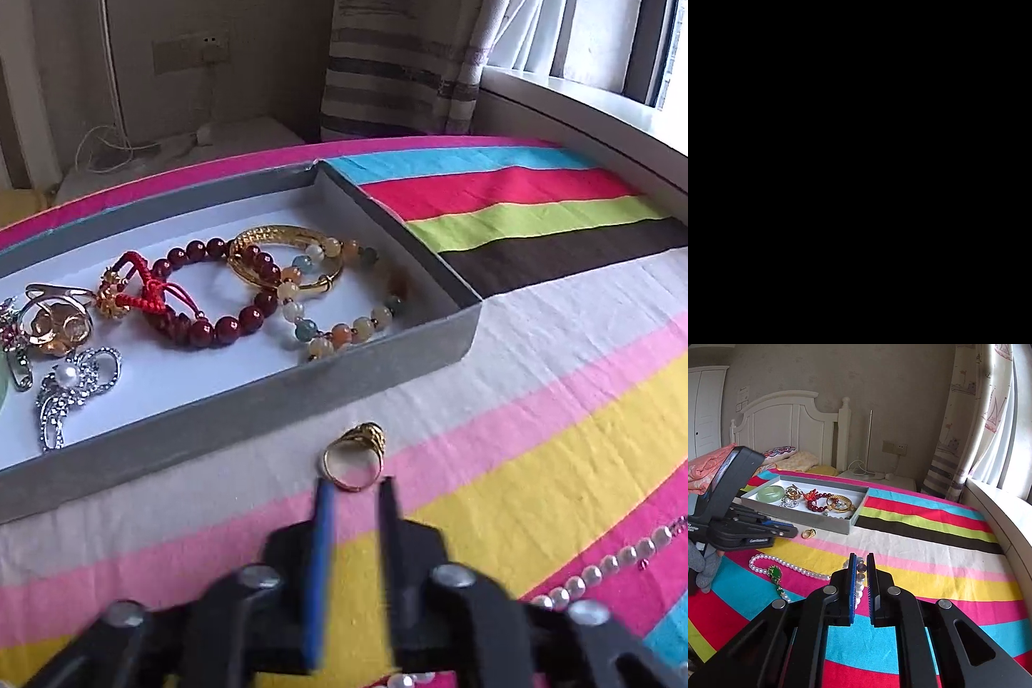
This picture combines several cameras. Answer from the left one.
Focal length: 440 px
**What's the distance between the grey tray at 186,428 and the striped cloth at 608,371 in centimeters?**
19.3

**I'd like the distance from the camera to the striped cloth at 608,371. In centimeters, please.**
19.2

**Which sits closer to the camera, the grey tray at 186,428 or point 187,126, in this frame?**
grey tray at 186,428

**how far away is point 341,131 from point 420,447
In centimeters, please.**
75.4

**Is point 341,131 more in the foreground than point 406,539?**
No.

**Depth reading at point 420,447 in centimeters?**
16.0

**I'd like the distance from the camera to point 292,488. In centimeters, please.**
14.7

